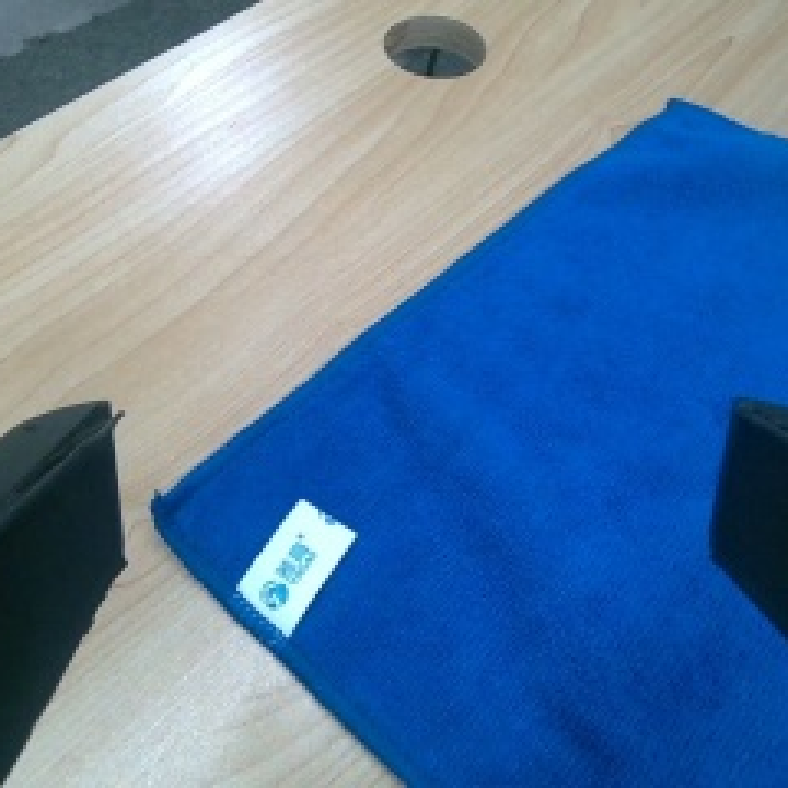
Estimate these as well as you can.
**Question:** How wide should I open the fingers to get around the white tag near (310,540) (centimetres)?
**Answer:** Best guess: 2.1 cm.

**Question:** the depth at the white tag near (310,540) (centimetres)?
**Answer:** 21.1 cm.

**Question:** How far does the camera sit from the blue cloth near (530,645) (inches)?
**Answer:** The depth is 7.8 in.

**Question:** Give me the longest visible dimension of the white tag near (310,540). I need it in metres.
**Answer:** Estimated 0.034 m.

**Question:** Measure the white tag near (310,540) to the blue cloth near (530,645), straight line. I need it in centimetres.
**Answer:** 6.8 cm or so.

